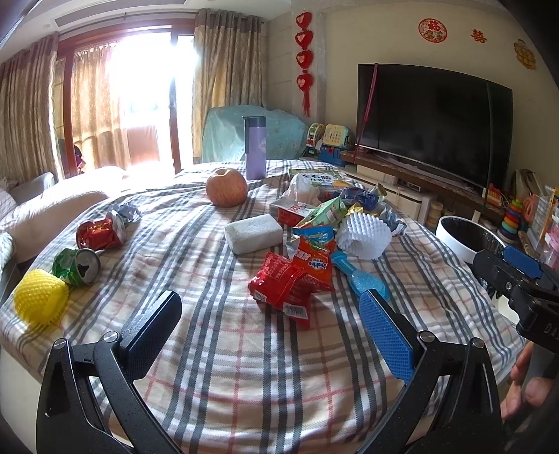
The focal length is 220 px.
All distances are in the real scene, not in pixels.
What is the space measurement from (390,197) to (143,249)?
4.560 feet

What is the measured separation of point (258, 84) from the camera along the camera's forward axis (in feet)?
7.68

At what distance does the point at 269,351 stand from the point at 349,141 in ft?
6.00

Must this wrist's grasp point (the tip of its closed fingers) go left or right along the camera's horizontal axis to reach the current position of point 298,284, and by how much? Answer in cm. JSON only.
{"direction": "right", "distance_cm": 2.9}

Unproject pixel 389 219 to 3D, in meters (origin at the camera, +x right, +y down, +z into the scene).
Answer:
(0.212, -0.018, 0.338)

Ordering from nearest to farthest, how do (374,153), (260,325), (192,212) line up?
(260,325)
(192,212)
(374,153)

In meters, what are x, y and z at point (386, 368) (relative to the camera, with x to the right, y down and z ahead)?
(0.110, 0.129, 0.148)

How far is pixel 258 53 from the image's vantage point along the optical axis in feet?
6.88

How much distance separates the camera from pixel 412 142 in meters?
1.16

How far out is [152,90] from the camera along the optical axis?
104.31 inches

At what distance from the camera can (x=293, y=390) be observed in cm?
14.3

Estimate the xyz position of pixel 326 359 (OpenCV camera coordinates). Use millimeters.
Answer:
(53, 120, 169)

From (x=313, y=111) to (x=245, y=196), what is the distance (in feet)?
6.10

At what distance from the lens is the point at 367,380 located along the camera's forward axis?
0.14 meters

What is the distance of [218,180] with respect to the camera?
0.44m

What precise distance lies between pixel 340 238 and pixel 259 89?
2795mm

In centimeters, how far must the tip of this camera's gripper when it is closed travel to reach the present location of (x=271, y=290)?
7.3

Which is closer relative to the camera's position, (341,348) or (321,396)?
(321,396)

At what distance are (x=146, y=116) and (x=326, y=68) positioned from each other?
2.93 metres

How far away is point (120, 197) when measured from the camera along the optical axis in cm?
50.0

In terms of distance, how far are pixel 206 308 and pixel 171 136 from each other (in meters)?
2.60

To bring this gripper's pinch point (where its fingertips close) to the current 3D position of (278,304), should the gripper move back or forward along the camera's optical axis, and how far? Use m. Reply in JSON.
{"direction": "forward", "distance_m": 0.063}

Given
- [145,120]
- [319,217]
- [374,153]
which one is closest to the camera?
[319,217]

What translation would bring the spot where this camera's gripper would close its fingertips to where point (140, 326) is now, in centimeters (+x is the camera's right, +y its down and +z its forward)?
(-5.2, 0.5, -6.0)

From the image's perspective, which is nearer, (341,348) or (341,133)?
(341,348)

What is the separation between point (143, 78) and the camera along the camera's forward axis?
241.2 centimetres

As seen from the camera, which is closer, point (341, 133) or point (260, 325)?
point (260, 325)
